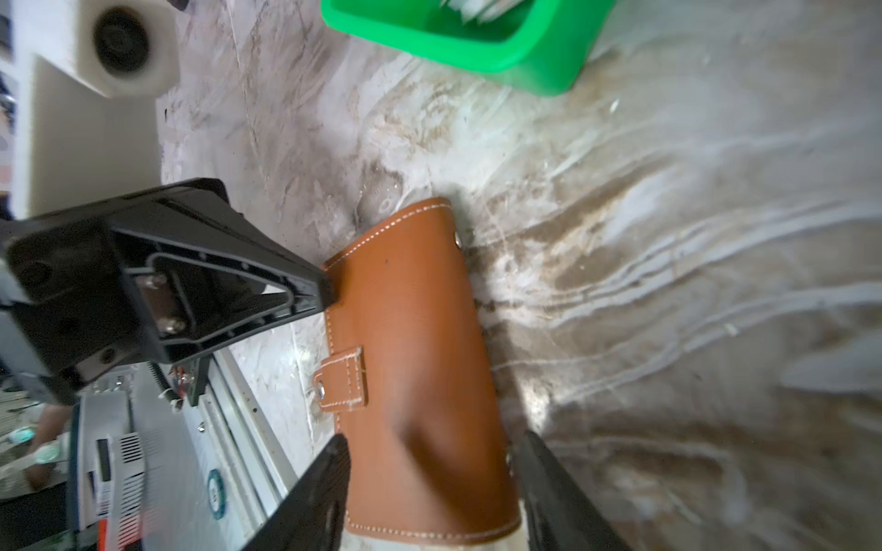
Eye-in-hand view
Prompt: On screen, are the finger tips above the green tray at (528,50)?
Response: No.

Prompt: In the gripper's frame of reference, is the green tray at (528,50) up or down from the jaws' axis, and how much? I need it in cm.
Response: 9.8 centimetres up.

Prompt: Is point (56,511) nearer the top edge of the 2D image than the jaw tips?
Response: No.

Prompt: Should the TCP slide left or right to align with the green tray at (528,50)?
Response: Right!

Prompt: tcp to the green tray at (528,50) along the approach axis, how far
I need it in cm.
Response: Roughly 1.3 centimetres.

